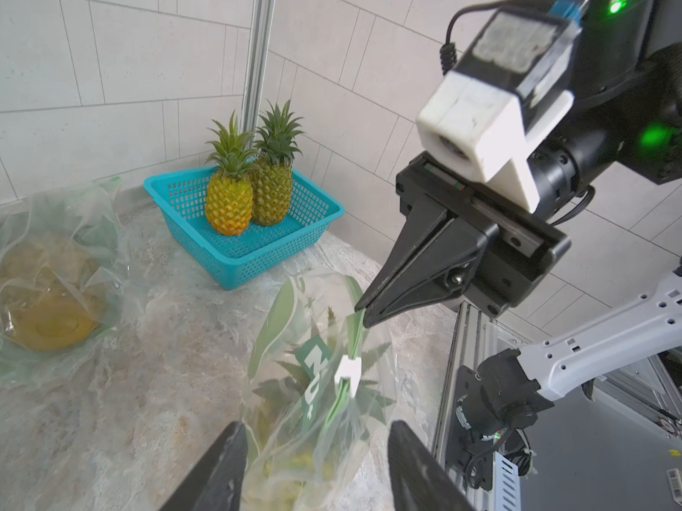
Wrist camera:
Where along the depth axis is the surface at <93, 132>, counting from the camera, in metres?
0.463
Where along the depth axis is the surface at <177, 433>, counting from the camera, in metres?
0.334
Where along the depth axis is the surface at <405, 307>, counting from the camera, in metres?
0.188
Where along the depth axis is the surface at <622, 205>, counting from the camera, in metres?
0.581
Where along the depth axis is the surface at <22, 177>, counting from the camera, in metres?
0.403
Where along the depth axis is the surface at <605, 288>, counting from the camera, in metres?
0.648
